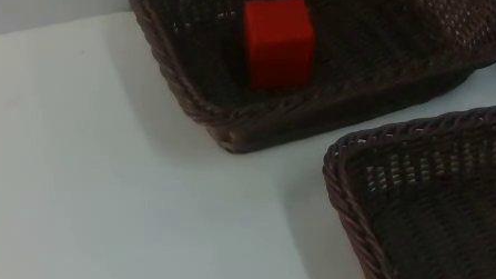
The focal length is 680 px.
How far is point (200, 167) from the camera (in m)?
0.546
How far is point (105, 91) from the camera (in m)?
0.589
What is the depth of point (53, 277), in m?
0.485
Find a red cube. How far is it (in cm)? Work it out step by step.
Location: (279, 26)
Edges: (247, 45), (313, 40)
Size in the image = sqrt((313 - 247)^2 + (45 - 40)^2) = 66 px
Physical size ≈ 5.2 cm
Distance = focal length * physical size / size in the image = 680 * 5.2 / 66 = 53.6 cm
